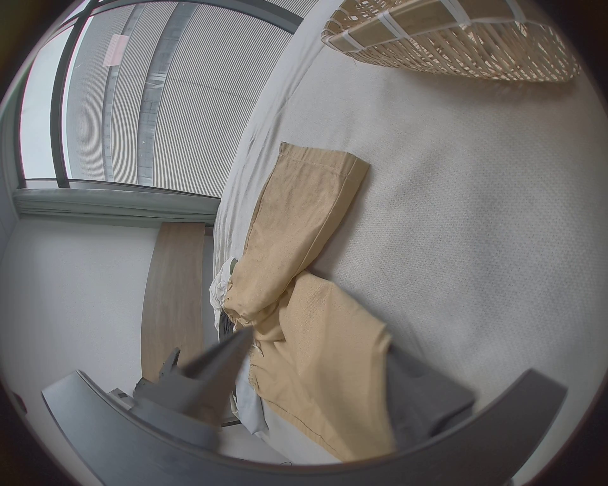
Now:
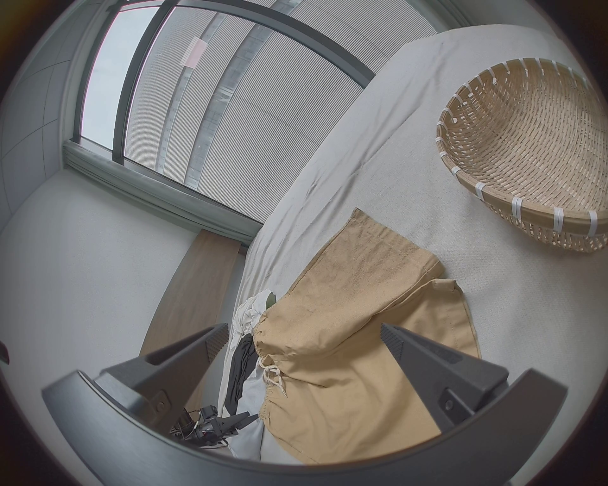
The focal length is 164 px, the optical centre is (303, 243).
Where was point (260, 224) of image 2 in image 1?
[218, 199]
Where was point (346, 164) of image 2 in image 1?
[275, 107]
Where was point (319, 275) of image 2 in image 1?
[262, 223]
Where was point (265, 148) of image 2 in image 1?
[202, 119]
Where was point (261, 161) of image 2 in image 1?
[201, 133]
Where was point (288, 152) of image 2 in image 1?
[228, 117]
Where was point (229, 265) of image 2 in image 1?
[198, 249]
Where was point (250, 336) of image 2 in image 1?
[225, 308]
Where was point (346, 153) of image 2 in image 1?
[275, 97]
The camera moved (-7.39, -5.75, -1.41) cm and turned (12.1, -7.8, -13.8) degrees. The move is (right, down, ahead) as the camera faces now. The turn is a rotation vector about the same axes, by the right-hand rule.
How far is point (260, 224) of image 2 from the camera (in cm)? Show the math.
Same point in image 1: (218, 199)
Lens distortion: too large to triangulate
Depth ≈ 139.6 cm
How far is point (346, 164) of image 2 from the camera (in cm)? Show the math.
Same point in image 1: (275, 107)
Lens distortion: too large to triangulate
Depth ≈ 48.5 cm
